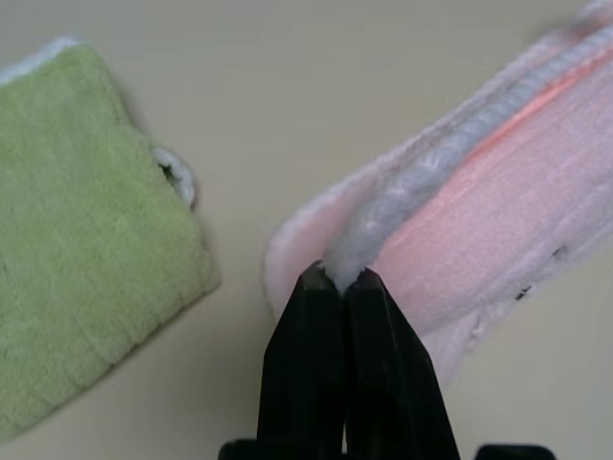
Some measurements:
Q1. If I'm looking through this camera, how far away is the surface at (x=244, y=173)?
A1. Approx. 242 millimetres

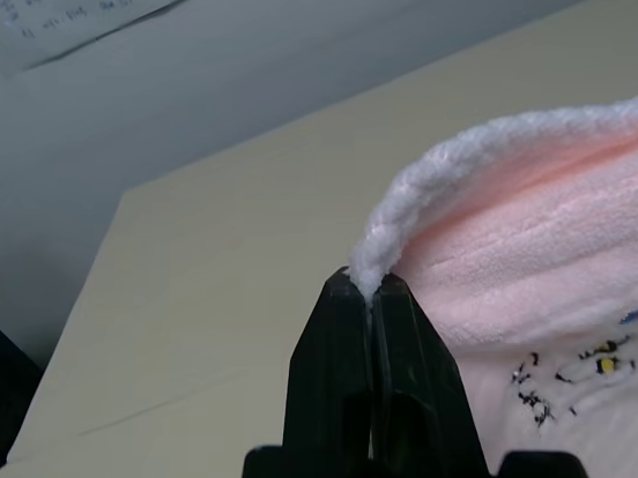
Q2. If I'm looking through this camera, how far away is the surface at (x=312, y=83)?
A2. Approx. 1251 millimetres

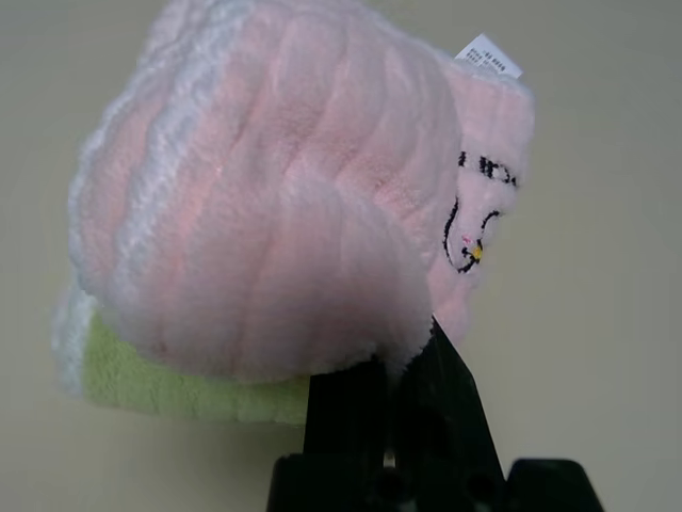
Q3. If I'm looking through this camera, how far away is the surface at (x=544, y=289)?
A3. Approx. 203 millimetres

